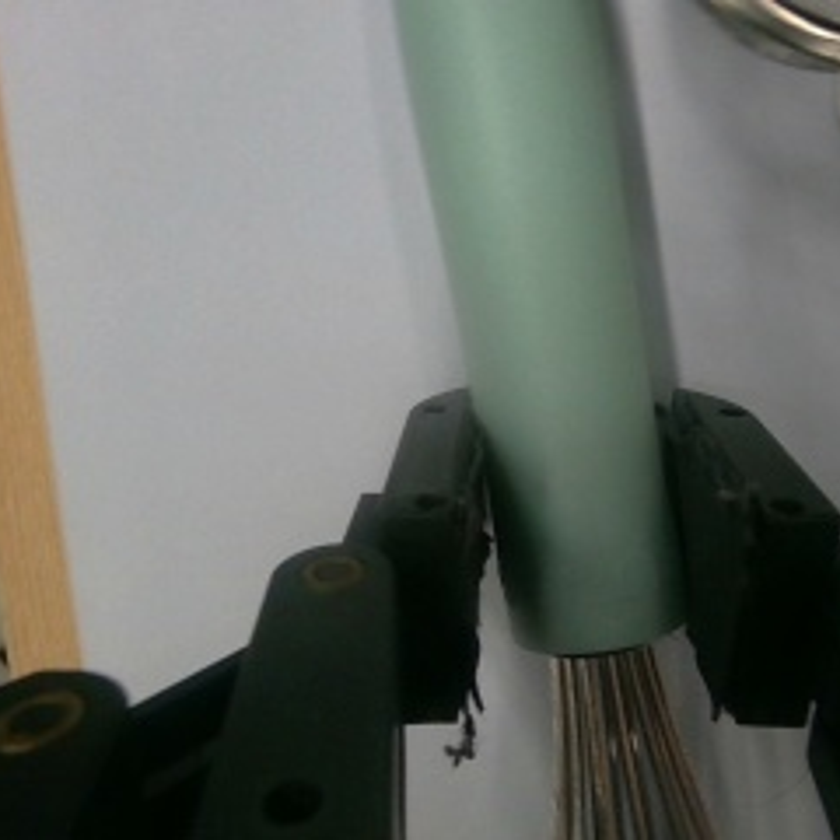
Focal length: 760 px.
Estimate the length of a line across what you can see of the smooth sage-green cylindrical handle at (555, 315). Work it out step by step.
Actual size ≈ 2.1 cm
Endpoints: (463, 333), (638, 300)
Apparent size = √((638 − 463)² + (333 − 300)²) = 178 px
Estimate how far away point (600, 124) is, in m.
0.08
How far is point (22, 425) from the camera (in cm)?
12.9
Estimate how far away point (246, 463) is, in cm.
12.3
